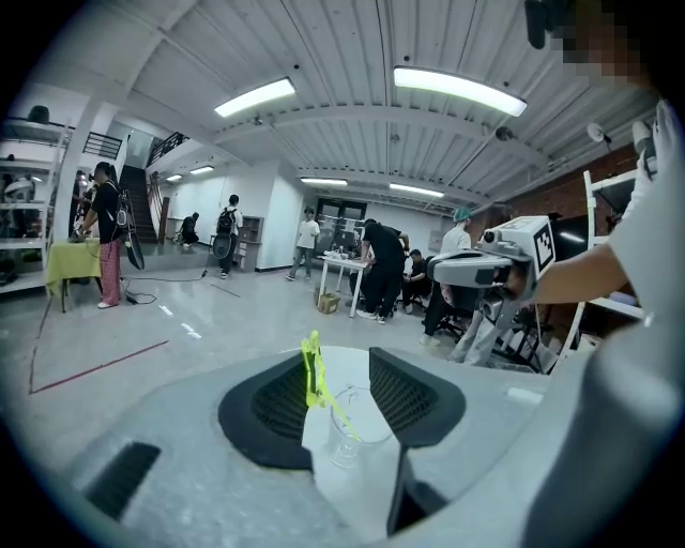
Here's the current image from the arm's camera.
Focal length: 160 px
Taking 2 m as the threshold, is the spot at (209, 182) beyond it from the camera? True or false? True.
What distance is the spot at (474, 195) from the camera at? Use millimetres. Roughly 3269 mm from the viewpoint.
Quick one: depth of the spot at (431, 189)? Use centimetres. About 318.3 cm.
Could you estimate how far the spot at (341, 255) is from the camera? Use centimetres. Looks like 247.2 cm.
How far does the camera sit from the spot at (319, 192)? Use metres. Depth: 4.781 m.
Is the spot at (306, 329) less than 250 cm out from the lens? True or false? True.
